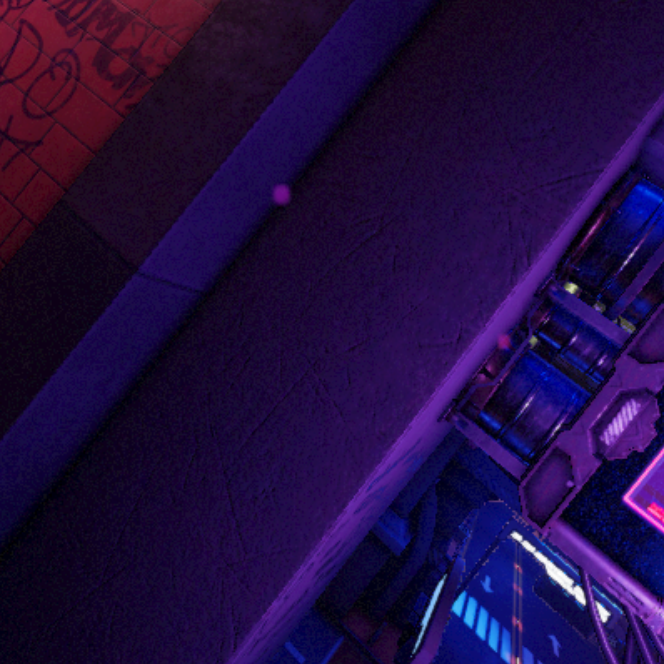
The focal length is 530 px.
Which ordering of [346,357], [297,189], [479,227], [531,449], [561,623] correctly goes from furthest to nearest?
[561,623]
[531,449]
[297,189]
[346,357]
[479,227]

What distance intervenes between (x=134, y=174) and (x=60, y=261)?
1095 mm

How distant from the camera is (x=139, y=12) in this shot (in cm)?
608

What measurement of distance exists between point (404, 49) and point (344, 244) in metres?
2.42

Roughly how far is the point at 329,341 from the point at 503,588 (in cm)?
3975

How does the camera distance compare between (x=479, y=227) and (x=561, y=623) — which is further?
(x=561, y=623)

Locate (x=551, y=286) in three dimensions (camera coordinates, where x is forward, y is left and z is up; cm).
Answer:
(684, -298, 63)

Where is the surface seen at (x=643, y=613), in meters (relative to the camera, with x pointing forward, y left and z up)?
(5.53, -3.30, -2.94)

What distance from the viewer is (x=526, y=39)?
17.7ft

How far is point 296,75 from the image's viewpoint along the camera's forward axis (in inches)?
196

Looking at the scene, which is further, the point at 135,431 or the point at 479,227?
the point at 135,431

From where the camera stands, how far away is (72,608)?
646 centimetres

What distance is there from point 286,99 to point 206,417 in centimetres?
347

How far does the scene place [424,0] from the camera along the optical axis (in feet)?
18.3

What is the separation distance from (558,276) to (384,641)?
840 inches

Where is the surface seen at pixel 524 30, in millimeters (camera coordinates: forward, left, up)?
(5409, -2148, 3368)

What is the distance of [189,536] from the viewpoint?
20.0 ft

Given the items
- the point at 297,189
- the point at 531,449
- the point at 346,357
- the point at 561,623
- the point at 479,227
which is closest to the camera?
the point at 479,227

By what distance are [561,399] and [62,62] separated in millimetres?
7397

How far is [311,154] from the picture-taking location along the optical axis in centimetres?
599

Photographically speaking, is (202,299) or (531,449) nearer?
(202,299)

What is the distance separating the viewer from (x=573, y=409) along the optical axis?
22.7 ft

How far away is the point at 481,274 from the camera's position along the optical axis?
5314 mm
